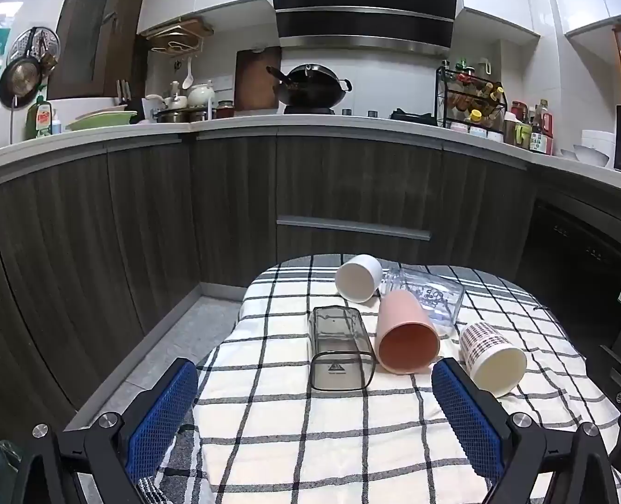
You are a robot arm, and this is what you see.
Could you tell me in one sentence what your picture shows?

It shows several tipped-over cups and clear containers on a checked tablecloth in a kitchen, with a gripper's blue-padded fingers in the foreground.

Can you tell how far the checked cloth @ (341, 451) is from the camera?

Somewhere near 20.7 cm.

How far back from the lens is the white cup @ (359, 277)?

Around 43.8 cm.

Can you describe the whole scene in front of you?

I see a kitchen with dark wood-grain cabinets under a pale countertop that holds a wok, bottles and other cookware. In front of me is a table with a white and dark checked cloth, where several cups and clear containers are lying on their sides. My two gripper fingers with blue pads reach in from the bottom corners.

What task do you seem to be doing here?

I seem to be getting ready to pick up or sort the cups lying on the cloth-covered table.

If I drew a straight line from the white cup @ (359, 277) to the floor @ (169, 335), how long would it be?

Roughly 95.9 cm.

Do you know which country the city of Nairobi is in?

Kenya

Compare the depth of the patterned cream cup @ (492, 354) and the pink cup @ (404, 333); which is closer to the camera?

The patterned cream cup, it seems.

